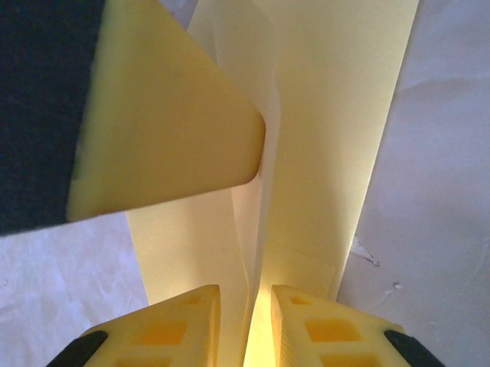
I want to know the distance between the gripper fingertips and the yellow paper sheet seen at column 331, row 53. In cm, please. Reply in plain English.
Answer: 8.4 cm, roughly.
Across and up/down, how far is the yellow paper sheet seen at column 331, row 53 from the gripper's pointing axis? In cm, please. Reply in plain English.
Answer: The gripper should go 2.8 cm right and 6.9 cm up.
